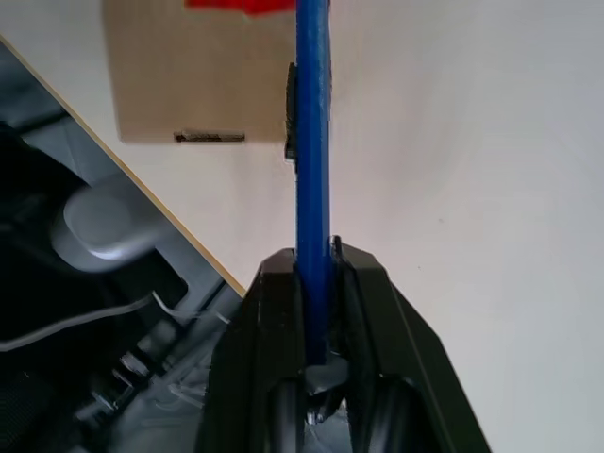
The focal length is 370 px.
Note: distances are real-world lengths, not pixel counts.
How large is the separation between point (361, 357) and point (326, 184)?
0.04 metres

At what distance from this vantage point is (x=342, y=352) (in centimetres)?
7.8

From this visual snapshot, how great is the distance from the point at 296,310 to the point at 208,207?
19.3cm

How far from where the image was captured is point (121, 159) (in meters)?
0.25

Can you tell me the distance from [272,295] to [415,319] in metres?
0.03

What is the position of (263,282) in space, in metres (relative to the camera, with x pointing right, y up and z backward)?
(-0.007, -0.011, -0.075)

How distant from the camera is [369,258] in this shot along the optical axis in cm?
8.4

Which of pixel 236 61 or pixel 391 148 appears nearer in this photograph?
pixel 236 61

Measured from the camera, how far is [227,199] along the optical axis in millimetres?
247

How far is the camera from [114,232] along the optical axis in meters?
0.37

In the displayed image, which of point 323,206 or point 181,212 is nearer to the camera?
point 323,206

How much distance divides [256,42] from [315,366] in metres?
0.13

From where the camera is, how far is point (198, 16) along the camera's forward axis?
15.4 cm

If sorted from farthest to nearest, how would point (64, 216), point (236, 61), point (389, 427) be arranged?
1. point (64, 216)
2. point (236, 61)
3. point (389, 427)

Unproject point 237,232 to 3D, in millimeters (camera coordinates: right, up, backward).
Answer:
(-40, -4, -254)

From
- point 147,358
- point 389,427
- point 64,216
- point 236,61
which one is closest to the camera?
point 389,427

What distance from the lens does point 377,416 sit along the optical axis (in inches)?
2.44

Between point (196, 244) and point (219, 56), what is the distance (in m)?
0.14

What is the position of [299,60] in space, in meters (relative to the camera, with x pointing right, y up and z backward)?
(0.001, 0.038, -0.085)

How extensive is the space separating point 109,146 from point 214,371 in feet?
0.75

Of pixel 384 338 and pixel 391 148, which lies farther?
pixel 391 148

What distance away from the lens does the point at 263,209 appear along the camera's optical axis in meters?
0.25

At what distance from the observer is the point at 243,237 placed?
254 millimetres
